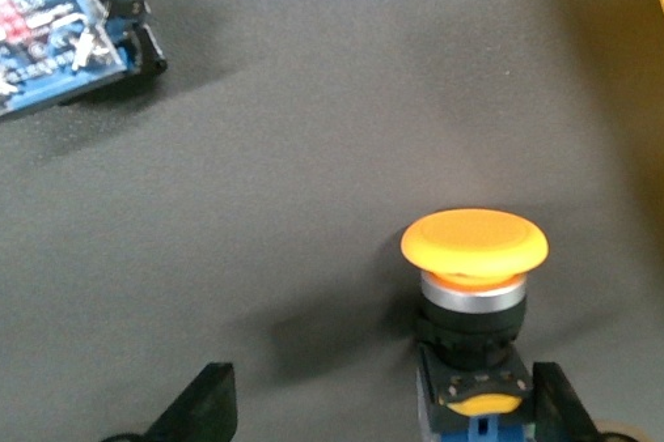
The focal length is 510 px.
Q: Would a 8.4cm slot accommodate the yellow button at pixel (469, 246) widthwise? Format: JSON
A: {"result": true}
